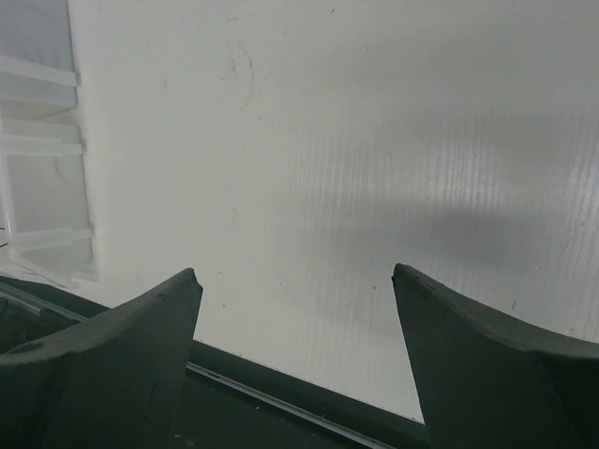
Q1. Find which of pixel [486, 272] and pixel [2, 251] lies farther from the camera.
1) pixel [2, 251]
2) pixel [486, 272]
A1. 1)

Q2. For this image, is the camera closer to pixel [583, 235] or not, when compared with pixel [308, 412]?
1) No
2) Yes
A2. 2)

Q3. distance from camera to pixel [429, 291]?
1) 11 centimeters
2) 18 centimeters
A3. 1)

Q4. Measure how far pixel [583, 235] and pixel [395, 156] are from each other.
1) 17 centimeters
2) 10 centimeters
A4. 2)

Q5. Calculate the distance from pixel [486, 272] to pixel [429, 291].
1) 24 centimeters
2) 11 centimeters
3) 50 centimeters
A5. 2)

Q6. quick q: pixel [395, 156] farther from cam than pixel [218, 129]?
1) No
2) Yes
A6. 1)

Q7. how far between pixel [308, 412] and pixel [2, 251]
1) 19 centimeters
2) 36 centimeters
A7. 2)

